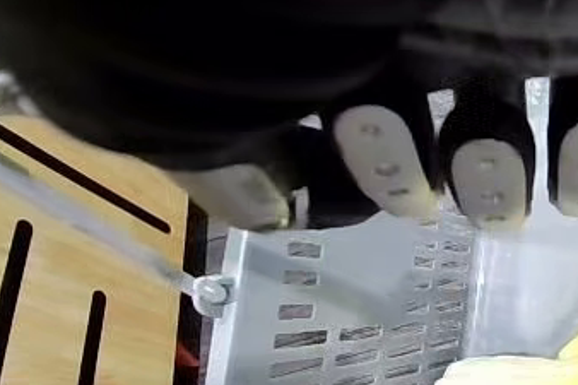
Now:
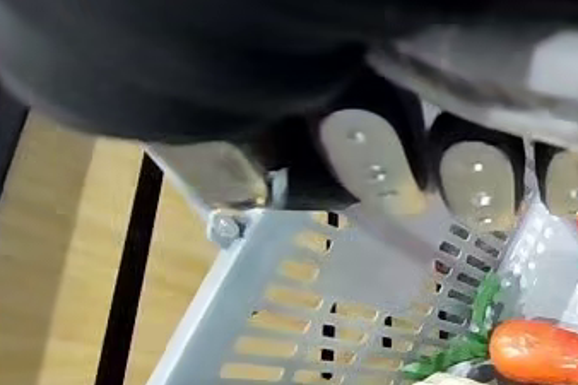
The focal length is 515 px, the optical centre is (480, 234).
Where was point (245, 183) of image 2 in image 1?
on the gripper
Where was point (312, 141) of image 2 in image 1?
on the gripper
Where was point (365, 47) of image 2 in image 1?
on the gripper
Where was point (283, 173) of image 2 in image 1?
on the gripper
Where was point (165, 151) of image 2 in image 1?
on the gripper
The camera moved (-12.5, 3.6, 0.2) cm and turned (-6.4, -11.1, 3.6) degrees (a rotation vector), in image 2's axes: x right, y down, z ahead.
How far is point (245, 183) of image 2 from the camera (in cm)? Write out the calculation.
In image 1: it moves with the camera, so can't triangulate
Depth by eye: about 8.8 cm
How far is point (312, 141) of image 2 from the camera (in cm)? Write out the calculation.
In image 1: it moves with the camera, so can't triangulate
Depth by eye: about 8.9 cm
